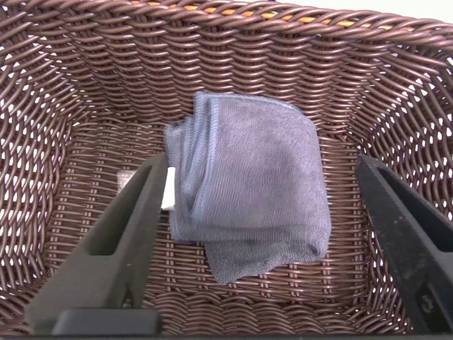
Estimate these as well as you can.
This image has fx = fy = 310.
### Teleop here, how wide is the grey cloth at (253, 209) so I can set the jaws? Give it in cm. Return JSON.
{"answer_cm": 9.7}

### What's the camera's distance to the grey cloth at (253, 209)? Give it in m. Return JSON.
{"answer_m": 0.183}

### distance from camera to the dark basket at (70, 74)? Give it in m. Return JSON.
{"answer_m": 0.216}

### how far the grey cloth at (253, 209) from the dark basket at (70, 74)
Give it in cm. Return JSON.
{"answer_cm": 16.1}

